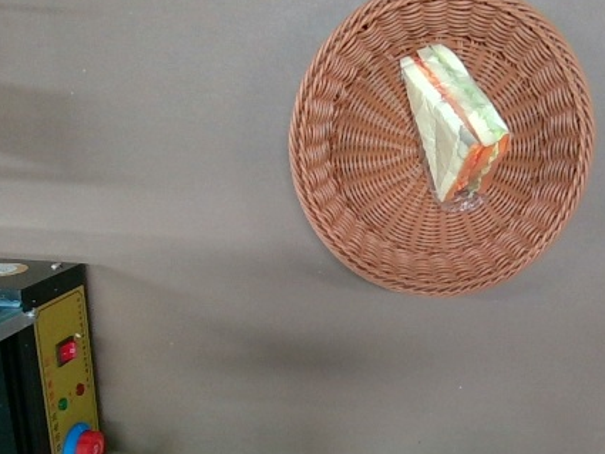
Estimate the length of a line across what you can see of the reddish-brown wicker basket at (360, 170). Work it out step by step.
Actual span ≈ 29.2 cm
Edge pixels: (289, 138), (594, 138)
Span in the image = 594 - 289 = 305 px
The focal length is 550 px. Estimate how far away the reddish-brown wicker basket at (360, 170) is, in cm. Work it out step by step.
Distance from the camera = focal length * actual span / span in the image = 550 * 29.2 / 305 = 52.7 cm
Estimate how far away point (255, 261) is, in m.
0.627
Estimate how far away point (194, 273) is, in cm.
63.3
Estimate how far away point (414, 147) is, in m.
0.571
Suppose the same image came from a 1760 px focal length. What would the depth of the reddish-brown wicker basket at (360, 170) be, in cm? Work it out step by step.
Distance from the camera = focal length * actual span / span in the image = 1760 * 29.2 / 305 = 168.5 cm
